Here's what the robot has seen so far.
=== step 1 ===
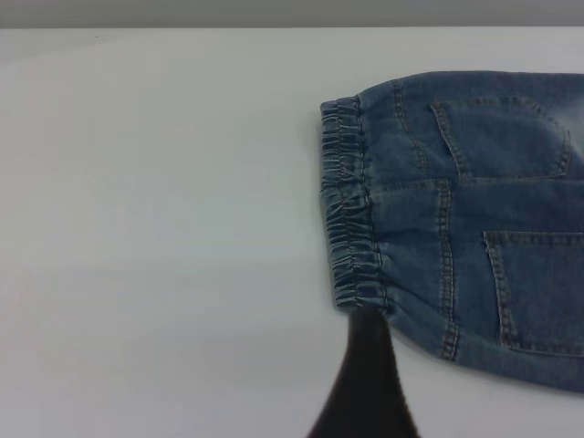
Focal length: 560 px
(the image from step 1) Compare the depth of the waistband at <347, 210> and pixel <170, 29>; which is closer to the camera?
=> The waistband at <347, 210>
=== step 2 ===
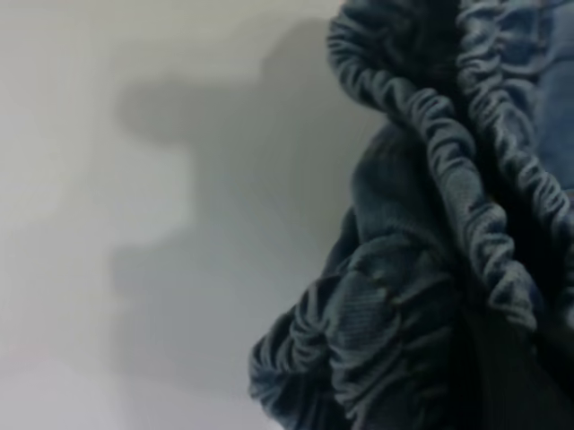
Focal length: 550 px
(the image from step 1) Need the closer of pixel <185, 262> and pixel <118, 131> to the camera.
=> Pixel <185, 262>
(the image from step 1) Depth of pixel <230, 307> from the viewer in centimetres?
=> Approx. 47.8 cm
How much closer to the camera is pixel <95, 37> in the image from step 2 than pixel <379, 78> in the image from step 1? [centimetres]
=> 40.4 cm
